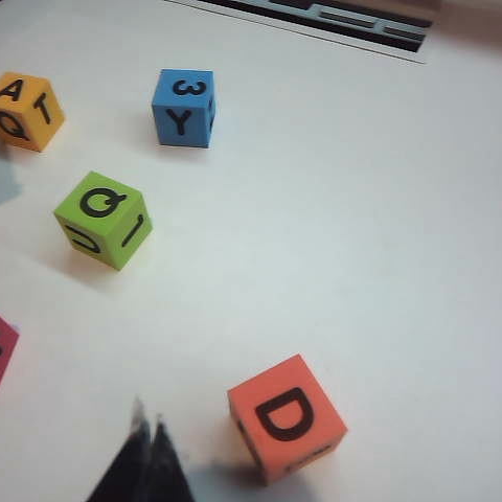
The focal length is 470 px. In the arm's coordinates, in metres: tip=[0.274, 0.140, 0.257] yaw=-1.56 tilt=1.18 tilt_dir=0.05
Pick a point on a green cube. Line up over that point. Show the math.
Green cube: at (104, 220)
Where the gripper would land: below the picture
Error right in the picture ≈ -0.083 m
Error up in the picture ≈ 0.205 m
Picture right, in the arm's axes = (cos(yaw), sin(yaw)) = (cos(-1.56), sin(-1.56)) = (0.011, -1.000)
Picture up, in the arm's axes = (-sin(yaw), cos(yaw)) = (1.000, 0.011)
Move = error right * picture right + error up * picture up = -0.083 * (0.011, -1.000) + 0.205 * (1.000, 0.011) = (0.204, 0.085) m
Target = tip + move = (0.274, 0.140) + (0.204, 0.085) = (0.478, 0.225) m
Length of the move = sqrt(0.204^2 + 0.085^2) = 0.221 m
Lined up before moving (within 0.02 m)? 0.221 >= 0.02, so no
